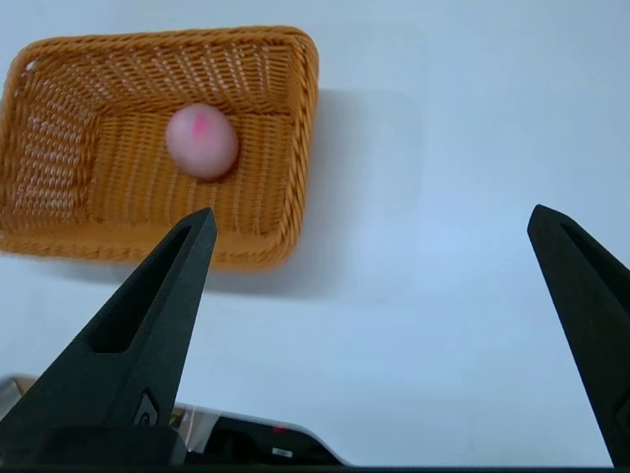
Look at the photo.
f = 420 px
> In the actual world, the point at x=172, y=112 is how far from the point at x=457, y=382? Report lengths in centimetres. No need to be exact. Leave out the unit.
38
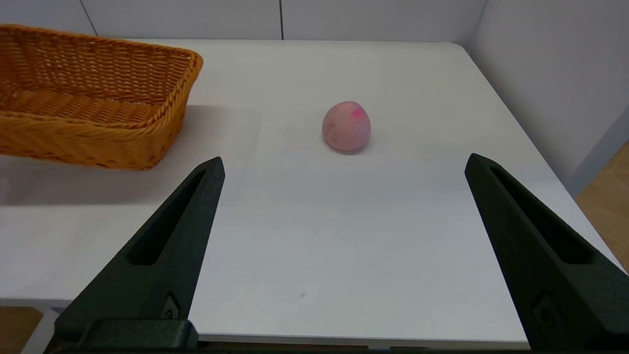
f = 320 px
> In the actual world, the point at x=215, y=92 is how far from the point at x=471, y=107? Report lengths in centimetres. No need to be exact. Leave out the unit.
39
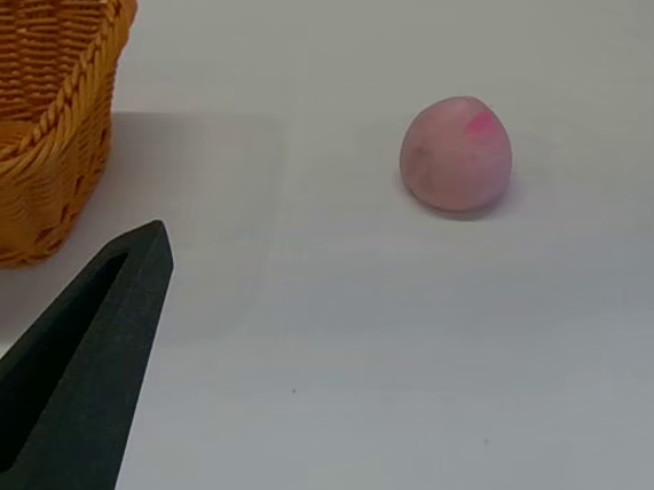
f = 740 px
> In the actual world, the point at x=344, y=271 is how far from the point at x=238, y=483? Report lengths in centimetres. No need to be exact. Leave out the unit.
12
